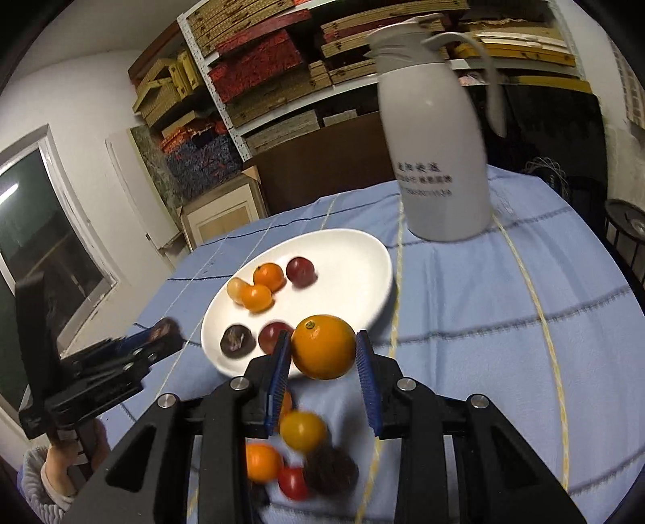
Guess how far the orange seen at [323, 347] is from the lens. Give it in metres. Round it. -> 0.12 m
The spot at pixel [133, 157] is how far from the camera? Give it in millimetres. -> 1059 mm
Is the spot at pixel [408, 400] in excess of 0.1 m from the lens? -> no
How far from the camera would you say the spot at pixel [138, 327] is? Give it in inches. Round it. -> 18 in
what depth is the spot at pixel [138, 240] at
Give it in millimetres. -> 1157 mm
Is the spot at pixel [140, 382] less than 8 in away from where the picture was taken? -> yes
